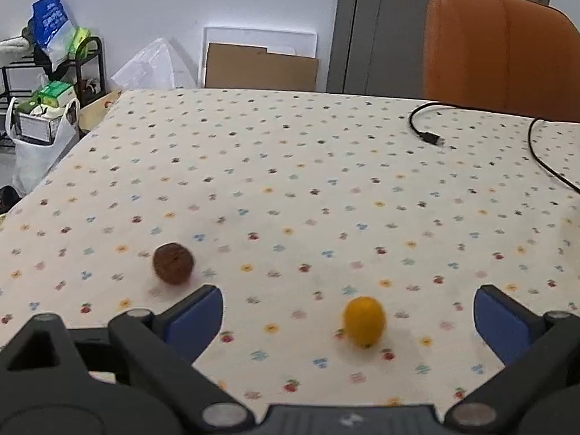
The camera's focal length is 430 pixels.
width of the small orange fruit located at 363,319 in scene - 24 millimeters.
